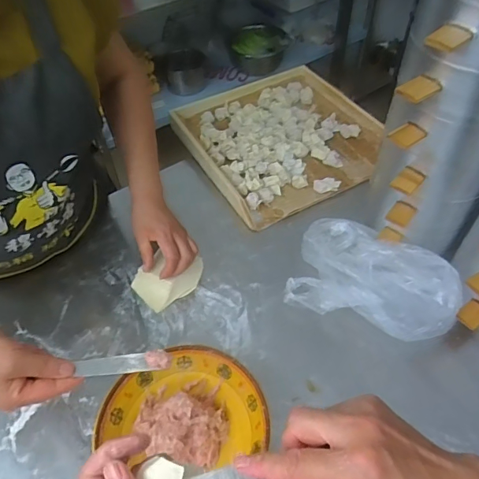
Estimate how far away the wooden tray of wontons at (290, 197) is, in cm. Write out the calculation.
Edges: (205, 175), (357, 104)
Actual span ≈ 36.3 cm
Span in pixels = √((357 - 205)² + (175 - 104)²) = 168 px
Focal length ≈ 440 px
Distance from the camera = focal length × actual span / span in pixels = 440 × 36.3 / 168 = 95.1 cm
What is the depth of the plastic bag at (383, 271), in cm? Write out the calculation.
Edges: (301, 249), (462, 304)
Actual span ≈ 26.5 cm
Span in pixels = √((462 - 301)² + (304 - 249)²) = 170 px
Distance from the camera = focal length × actual span / span in pixels = 440 × 26.5 / 170 = 68.6 cm
